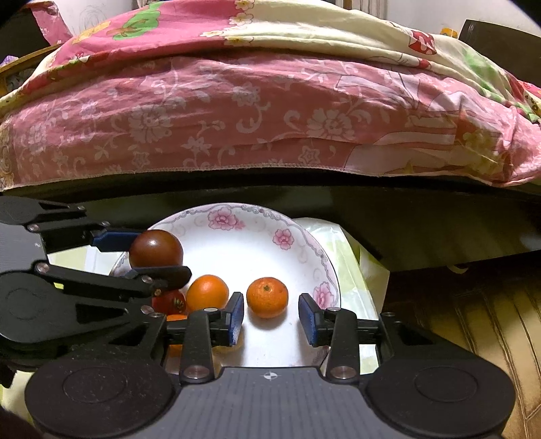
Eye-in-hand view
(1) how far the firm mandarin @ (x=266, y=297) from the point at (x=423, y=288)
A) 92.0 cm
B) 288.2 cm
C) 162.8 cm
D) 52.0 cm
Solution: D)
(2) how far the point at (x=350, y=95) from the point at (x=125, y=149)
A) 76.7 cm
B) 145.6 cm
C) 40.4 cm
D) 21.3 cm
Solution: D)
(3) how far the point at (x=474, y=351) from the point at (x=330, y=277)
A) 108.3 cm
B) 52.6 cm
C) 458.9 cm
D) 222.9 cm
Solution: B)
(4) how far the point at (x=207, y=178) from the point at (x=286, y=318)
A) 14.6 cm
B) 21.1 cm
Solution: A)
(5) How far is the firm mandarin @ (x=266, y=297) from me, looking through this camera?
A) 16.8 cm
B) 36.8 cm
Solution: A)
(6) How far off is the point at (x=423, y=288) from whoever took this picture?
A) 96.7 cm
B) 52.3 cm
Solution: B)
